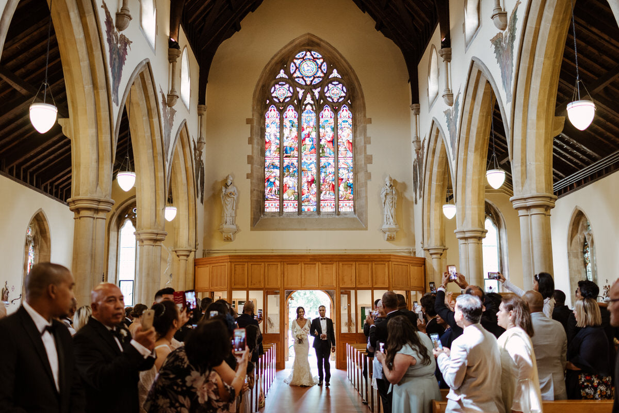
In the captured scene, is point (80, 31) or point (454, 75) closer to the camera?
point (80, 31)

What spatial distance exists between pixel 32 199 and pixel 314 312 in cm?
698

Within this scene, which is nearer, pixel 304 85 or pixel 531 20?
pixel 531 20

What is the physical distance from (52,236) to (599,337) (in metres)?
13.0

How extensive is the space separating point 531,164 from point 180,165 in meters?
8.09

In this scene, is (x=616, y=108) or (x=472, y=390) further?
(x=616, y=108)

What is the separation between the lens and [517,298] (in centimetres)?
353

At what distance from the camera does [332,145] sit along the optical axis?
53.5 feet

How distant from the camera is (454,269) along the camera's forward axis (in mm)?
4992

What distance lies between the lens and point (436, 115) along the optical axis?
13.2 meters

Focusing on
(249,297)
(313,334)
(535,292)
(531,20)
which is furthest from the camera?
(249,297)

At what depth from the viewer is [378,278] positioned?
13922mm

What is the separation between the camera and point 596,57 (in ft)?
33.0

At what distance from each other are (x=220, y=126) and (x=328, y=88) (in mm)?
3211

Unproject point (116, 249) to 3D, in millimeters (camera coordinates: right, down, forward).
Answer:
(-5372, 1198, 16422)

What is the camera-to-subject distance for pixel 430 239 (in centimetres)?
1433

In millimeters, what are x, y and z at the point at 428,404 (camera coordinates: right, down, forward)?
(813, 1346, 4020)

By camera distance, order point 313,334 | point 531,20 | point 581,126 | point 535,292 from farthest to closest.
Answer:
point 313,334
point 531,20
point 581,126
point 535,292

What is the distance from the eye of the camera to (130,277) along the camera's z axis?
53.8 feet

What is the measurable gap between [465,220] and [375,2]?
6.82m

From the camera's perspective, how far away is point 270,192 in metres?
16.0

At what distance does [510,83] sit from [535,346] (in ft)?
17.6

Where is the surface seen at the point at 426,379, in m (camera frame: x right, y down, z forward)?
(0.81, 1.19, 4.06)
